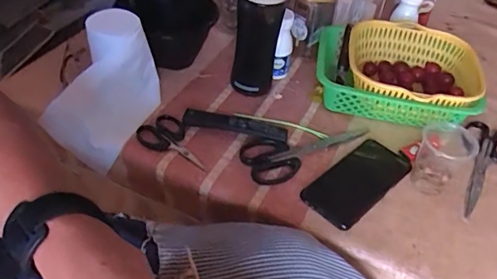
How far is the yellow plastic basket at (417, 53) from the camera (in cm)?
75.1
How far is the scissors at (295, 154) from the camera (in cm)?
66.9
